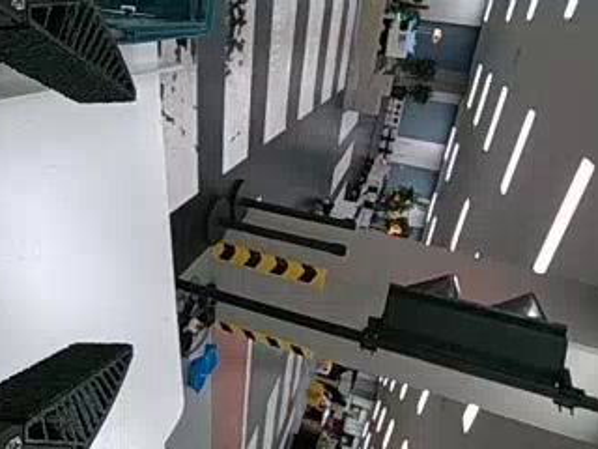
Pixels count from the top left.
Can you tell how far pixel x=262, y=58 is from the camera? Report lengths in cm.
285.0
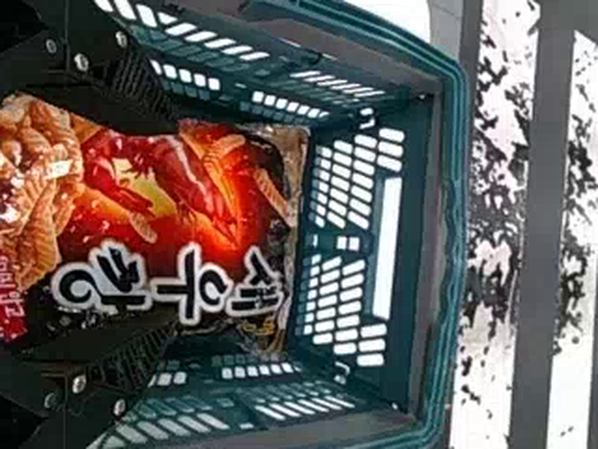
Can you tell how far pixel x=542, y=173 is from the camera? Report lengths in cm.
184.9
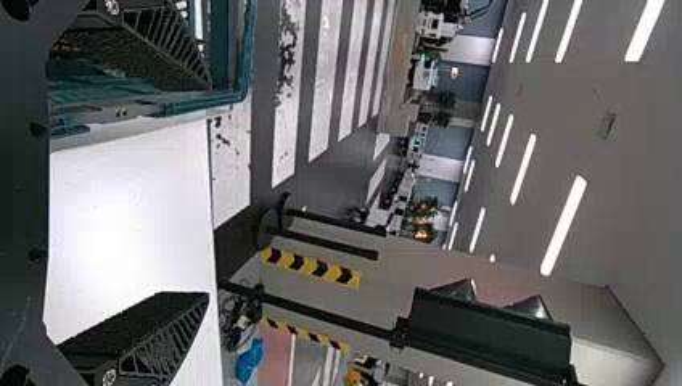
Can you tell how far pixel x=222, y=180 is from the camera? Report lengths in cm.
200.4
